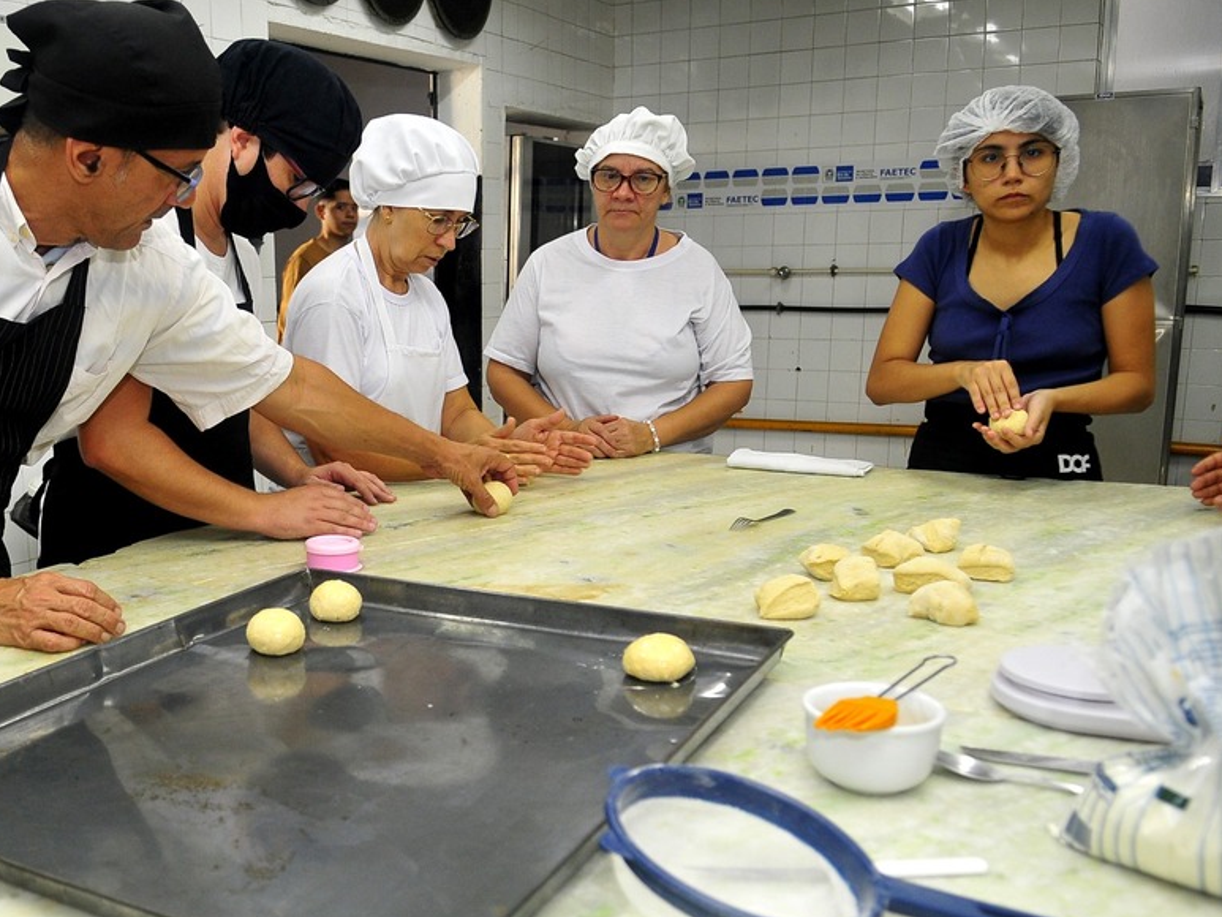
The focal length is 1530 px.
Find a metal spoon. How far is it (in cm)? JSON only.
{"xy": [996, 772], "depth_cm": 141.6}
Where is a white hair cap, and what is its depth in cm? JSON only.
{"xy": [1010, 119], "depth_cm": 259.2}
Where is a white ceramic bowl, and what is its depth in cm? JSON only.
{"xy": [876, 747], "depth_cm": 137.6}
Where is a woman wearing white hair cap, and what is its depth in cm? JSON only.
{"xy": [1017, 304], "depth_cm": 263.3}
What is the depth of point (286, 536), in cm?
221.9
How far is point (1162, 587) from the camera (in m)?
1.264
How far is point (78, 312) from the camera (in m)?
1.938
